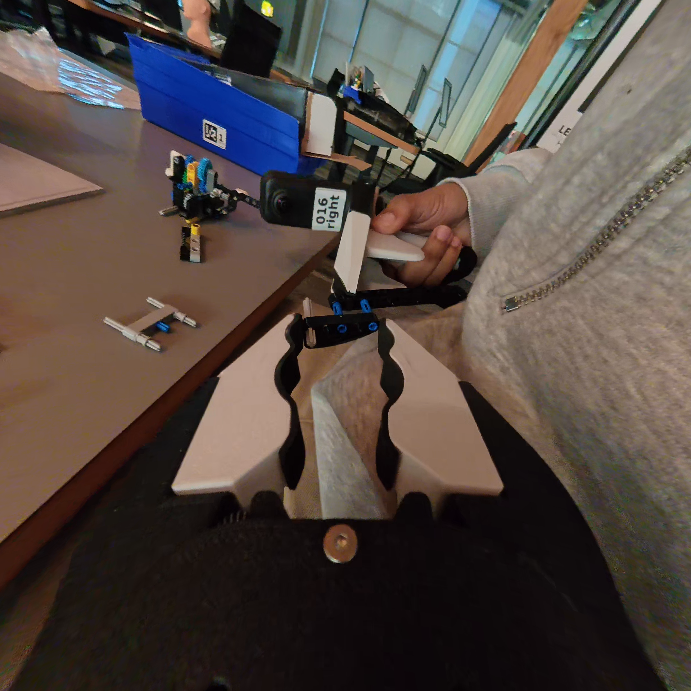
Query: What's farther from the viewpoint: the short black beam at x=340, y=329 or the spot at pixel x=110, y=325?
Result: the spot at pixel x=110, y=325
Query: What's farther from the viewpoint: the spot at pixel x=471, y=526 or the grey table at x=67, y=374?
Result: the grey table at x=67, y=374
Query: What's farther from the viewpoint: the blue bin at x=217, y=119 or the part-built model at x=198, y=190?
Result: the blue bin
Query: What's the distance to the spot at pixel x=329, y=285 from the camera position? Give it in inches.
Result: approximately 14.7 inches
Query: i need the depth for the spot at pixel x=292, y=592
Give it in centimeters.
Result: approximately 4.4 centimeters
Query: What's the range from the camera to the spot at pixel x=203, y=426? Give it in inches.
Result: approximately 3.0 inches
